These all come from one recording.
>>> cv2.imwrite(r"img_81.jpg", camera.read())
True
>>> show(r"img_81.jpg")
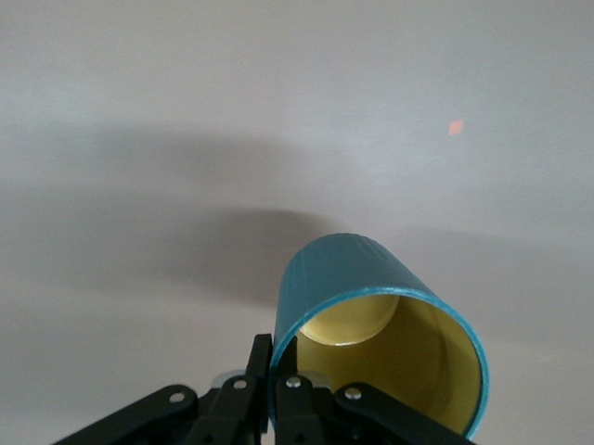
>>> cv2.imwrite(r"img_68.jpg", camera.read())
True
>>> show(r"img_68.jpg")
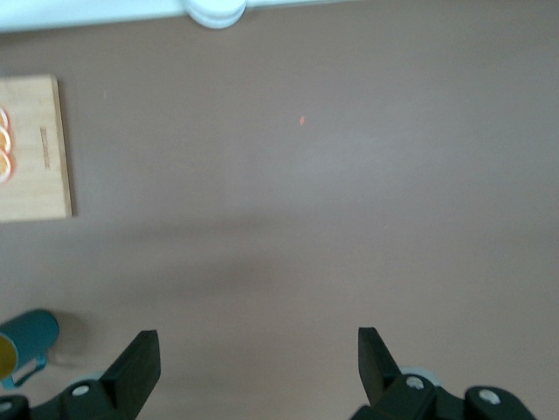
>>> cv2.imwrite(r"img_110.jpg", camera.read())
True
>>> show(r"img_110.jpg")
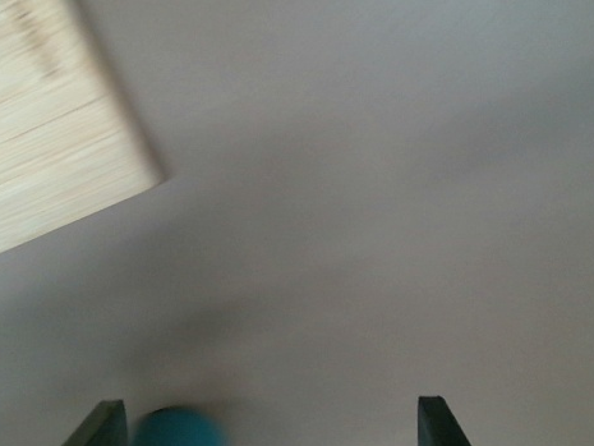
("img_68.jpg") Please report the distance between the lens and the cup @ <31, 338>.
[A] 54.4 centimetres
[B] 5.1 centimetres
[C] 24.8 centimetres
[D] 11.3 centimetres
[A] 54.4 centimetres
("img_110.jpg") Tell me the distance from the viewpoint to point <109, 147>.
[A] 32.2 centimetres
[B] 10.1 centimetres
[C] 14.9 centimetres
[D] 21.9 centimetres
[A] 32.2 centimetres
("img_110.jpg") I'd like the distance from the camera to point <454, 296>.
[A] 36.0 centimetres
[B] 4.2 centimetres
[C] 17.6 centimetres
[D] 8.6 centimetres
[A] 36.0 centimetres
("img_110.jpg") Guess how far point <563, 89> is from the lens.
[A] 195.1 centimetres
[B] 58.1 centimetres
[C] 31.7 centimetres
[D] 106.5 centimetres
[C] 31.7 centimetres
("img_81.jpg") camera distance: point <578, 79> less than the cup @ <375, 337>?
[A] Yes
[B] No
[B] No
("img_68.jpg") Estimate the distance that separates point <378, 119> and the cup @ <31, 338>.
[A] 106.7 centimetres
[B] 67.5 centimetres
[B] 67.5 centimetres
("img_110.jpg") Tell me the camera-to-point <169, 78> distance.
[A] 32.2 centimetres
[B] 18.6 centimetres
[A] 32.2 centimetres
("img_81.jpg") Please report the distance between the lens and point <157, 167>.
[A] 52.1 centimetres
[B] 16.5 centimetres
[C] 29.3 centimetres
[C] 29.3 centimetres
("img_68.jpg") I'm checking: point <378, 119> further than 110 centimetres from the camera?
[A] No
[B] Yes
[A] No
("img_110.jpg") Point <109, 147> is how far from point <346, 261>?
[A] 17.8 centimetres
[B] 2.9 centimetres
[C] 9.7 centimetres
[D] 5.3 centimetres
[A] 17.8 centimetres
